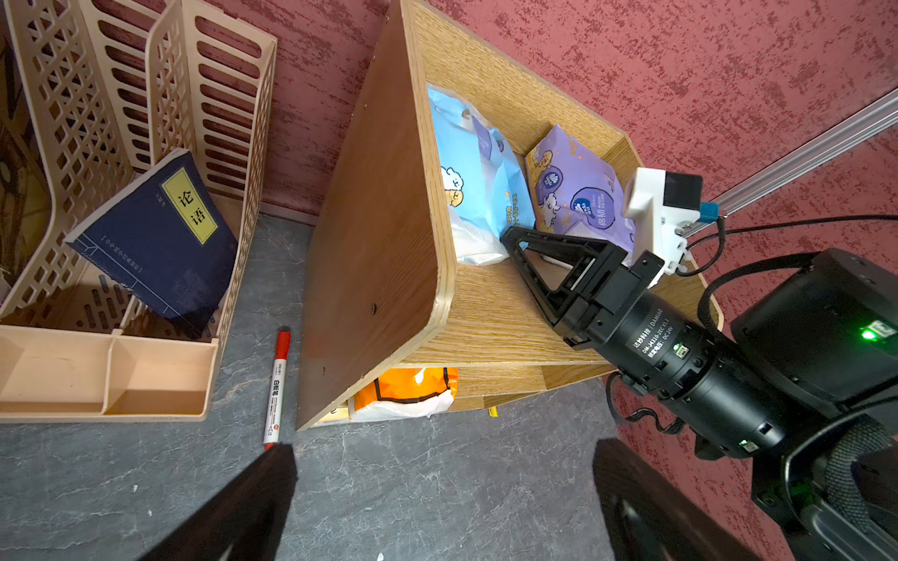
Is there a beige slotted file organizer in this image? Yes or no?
yes
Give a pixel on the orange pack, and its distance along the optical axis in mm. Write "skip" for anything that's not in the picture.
(409,385), 285 mm
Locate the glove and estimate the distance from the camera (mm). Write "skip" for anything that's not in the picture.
skip
